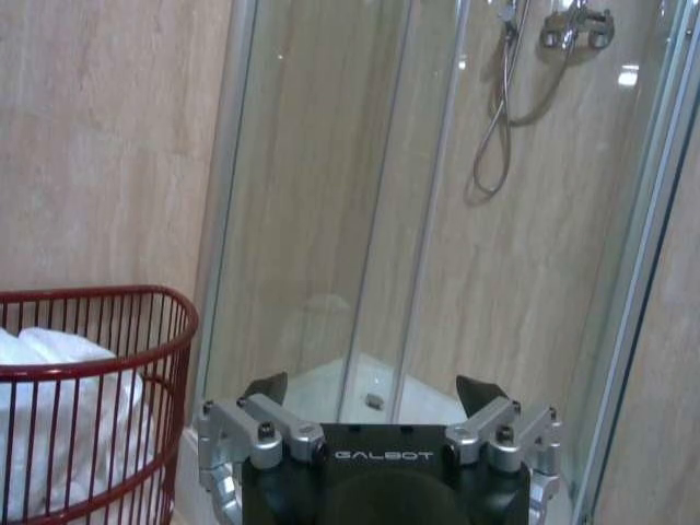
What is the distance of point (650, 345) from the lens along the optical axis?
1.008m

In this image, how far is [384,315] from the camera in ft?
1.966

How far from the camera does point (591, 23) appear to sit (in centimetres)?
94.7

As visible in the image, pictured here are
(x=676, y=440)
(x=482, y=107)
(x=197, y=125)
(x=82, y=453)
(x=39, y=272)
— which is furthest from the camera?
(x=482, y=107)

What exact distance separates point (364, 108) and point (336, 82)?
0.243 ft

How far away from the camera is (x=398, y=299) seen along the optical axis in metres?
0.595

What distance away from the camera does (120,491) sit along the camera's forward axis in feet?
1.532

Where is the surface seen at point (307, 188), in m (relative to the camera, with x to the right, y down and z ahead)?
(-0.084, -0.109, 0.667)

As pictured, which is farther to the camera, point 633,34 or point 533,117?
point 533,117

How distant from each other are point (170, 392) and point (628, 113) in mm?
1277

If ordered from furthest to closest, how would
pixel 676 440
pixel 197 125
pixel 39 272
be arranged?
pixel 676 440 > pixel 197 125 > pixel 39 272

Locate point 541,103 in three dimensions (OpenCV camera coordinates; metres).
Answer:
(0.606, -0.392, 1.141)

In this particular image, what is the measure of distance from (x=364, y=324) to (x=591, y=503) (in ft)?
2.052

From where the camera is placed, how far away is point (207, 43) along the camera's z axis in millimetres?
675

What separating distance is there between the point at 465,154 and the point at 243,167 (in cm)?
83.5

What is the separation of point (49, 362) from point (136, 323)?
0.784 ft

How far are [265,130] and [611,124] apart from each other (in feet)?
3.289

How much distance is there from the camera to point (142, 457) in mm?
539

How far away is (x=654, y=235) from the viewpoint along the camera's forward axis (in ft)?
2.489

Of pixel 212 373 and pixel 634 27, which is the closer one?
pixel 212 373

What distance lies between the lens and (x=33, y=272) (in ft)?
1.737

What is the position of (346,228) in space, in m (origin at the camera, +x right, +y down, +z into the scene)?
(-0.012, -0.050, 0.626)

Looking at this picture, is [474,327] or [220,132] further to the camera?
[474,327]
